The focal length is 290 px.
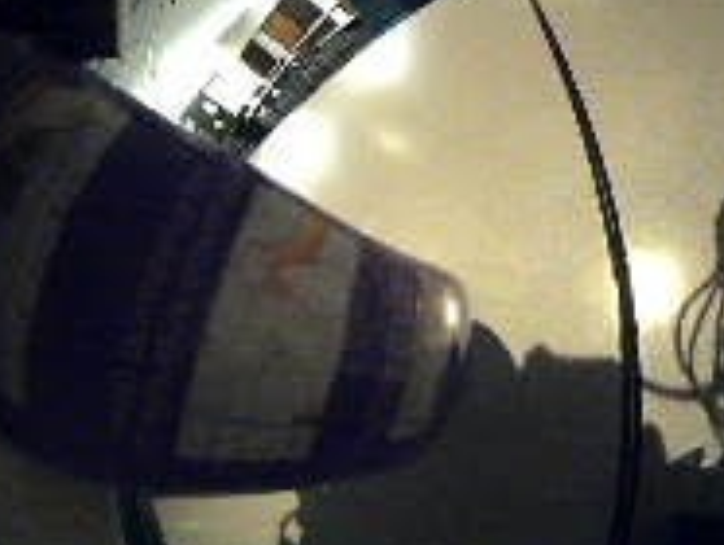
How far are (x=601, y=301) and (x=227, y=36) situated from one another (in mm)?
4437

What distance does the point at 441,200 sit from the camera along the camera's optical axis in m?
0.146

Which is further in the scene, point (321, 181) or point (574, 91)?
point (321, 181)

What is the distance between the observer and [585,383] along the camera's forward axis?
2.62 inches

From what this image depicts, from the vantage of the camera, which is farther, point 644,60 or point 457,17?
point 457,17

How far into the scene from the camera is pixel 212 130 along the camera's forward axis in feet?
10.643

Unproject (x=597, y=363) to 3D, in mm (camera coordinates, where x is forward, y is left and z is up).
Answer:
(66, -66, -29)

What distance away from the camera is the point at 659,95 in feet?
0.221

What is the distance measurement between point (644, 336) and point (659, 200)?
48 millimetres

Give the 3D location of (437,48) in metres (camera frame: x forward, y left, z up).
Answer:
(0.224, -0.063, 0.212)

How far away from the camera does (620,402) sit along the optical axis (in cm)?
5.7

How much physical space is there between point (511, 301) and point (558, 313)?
0.060ft

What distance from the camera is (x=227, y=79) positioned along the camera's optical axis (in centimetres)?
322.4

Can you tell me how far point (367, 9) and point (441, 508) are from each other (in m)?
2.512

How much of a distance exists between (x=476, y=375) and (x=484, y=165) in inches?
3.89

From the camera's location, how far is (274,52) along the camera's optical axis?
3.649 metres

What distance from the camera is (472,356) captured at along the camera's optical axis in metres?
0.101

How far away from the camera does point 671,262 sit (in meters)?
0.057

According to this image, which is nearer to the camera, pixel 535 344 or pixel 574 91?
pixel 535 344

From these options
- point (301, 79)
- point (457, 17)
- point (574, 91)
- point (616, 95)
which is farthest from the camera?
point (301, 79)

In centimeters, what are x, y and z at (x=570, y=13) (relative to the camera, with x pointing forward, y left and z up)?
(11.8, -13.3, 17.7)

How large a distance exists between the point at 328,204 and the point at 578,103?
0.201m

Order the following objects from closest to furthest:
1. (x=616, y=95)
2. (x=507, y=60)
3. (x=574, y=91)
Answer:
(x=616, y=95) → (x=574, y=91) → (x=507, y=60)
